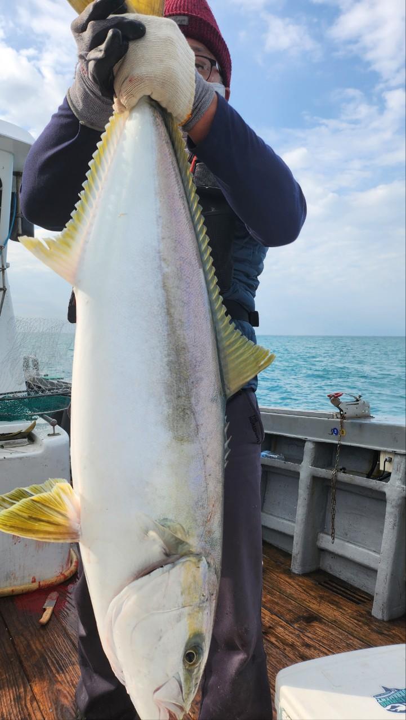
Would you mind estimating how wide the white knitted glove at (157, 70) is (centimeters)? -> 10.1 cm.
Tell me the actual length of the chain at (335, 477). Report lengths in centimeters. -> 44.5 cm.
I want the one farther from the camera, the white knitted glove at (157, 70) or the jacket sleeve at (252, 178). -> The jacket sleeve.
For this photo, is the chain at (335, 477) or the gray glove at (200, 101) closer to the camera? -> The gray glove.
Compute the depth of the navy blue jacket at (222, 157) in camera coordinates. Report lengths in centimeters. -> 86.1 cm.
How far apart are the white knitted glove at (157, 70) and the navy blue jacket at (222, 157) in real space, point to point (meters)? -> 0.151 m.
